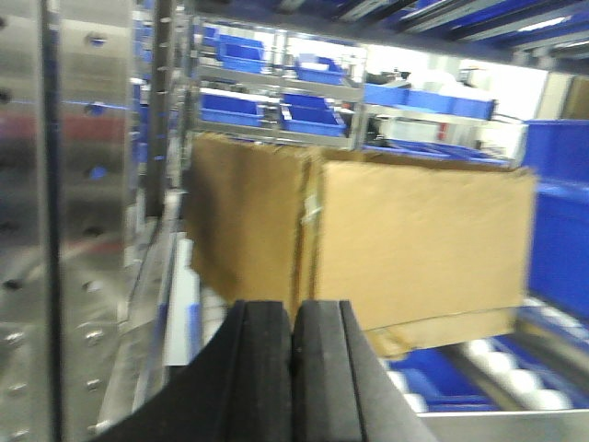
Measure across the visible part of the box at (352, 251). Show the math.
Physical size ≈ 44.6 cm
Edge pixels: (187, 233), (526, 271)
Size in pixels = √((526 - 187)² + (271 - 233)²) = 341 px
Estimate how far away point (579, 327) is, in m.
0.56
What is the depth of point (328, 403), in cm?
7.3
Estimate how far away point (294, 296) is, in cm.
40.4
